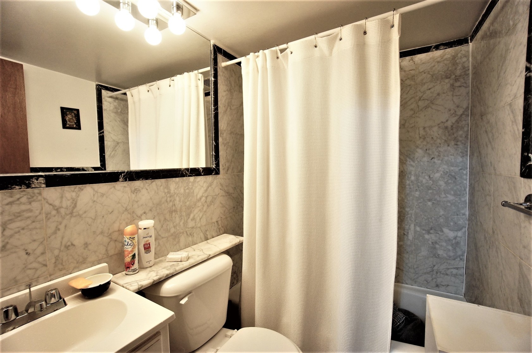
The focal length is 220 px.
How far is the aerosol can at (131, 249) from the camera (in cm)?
100.4
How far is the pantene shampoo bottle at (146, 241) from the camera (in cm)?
106.2
